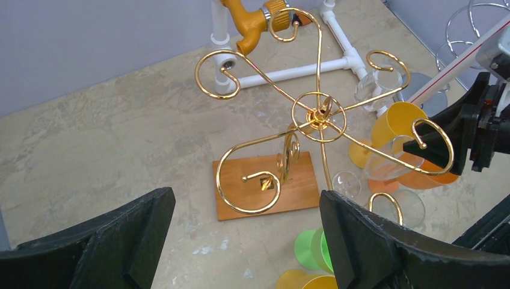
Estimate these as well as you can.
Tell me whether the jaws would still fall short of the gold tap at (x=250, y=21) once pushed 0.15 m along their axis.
yes
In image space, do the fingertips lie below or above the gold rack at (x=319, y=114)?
below
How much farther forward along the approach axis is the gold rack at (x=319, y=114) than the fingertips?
about 0.111 m
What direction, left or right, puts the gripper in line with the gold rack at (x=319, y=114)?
right
